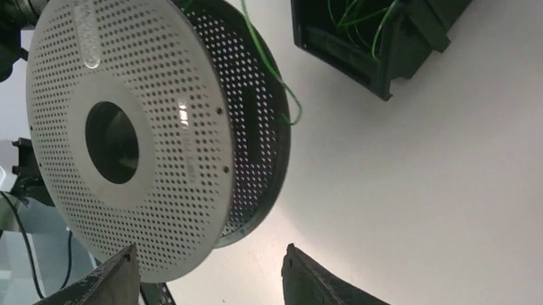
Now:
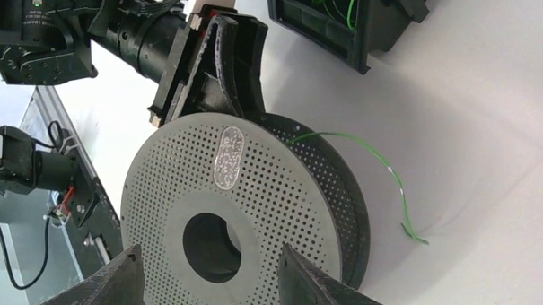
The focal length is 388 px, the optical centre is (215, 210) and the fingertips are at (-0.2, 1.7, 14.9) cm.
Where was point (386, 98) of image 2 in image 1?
[409, 124]
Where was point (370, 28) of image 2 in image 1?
[393, 56]
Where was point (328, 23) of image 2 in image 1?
[353, 52]
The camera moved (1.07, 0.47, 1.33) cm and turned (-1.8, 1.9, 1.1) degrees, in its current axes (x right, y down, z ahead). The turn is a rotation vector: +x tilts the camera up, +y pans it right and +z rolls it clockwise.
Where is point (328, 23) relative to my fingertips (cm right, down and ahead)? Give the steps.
Same point in image 1: (353, 52)
Lens distortion: small
Corrected for the turn = (353, 52) rotated by (1.8, -1.9, -1.1) degrees = (337, 37)
Disparity in y = 37 - 23 = 14 px
Pixels from centre = 37 - 210 = -173 px
Depth = (focal length * move down - pixels from centre * move ahead) / disparity = (388 * 0.47 - (-173) * 1.33) / 14 = (182.36 - (-230.09)) / 14 = 412.45 / 14 = 29.5 cm
Right of the camera: about 8.7 cm
Down from the camera: about -14.3 cm
Offset = (right, down, depth) - fingertips = (8.7, -14.3, 29.5) - (-0.2, 1.7, 14.9) = (8.9, -16.0, 14.6) cm
Between the fingers? no
